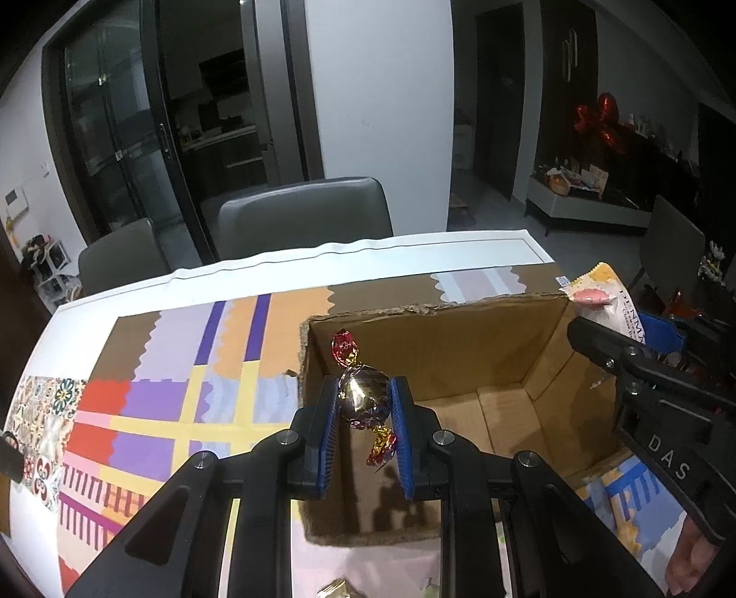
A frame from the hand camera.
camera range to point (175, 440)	274mm
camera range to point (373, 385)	110mm
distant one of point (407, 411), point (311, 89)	Point (311, 89)
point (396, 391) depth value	105mm
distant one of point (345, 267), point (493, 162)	Point (493, 162)
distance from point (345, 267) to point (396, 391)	411mm
